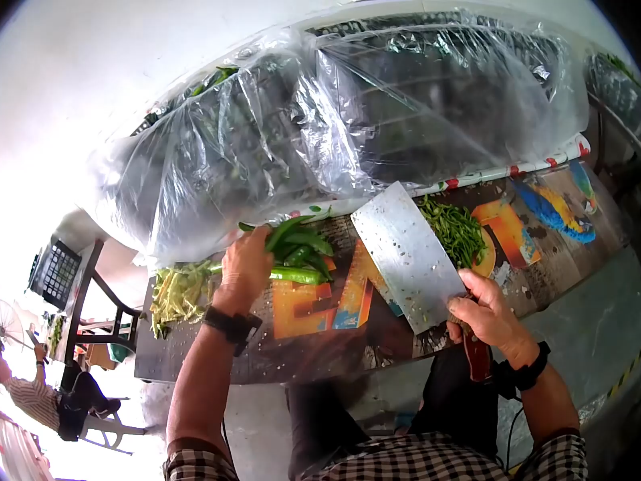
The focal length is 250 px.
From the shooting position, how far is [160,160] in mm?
310

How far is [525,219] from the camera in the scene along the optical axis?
32.0cm

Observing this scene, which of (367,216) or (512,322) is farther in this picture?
(367,216)

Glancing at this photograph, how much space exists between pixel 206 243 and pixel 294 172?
225 mm

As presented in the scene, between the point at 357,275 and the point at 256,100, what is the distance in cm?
30.7

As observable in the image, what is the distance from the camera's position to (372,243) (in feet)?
1.01

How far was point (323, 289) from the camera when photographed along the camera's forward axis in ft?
1.22

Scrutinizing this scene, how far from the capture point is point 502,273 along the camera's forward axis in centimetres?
29.2

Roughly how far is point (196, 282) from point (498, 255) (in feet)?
1.82

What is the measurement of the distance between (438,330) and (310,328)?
183mm

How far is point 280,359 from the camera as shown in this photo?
329mm

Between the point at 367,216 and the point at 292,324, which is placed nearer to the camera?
the point at 367,216

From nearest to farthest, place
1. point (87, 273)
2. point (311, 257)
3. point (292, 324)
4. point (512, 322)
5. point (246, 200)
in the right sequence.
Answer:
point (512, 322)
point (292, 324)
point (311, 257)
point (246, 200)
point (87, 273)

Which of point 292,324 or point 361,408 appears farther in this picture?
point 361,408

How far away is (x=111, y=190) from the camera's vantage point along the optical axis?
29.0cm

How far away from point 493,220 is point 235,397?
124.3 cm

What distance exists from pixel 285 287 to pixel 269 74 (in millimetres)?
332

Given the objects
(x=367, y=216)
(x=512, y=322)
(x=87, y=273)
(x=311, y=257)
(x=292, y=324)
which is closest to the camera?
(x=512, y=322)

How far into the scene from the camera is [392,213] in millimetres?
295

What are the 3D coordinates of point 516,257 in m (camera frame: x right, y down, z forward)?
(0.309, 0.023, 0.295)

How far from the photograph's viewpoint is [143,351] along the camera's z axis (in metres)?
0.40

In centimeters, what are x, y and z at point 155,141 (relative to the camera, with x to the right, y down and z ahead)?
(-25.7, -15.9, 30.2)

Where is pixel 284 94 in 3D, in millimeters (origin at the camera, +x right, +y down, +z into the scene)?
(-52, -222, 324)
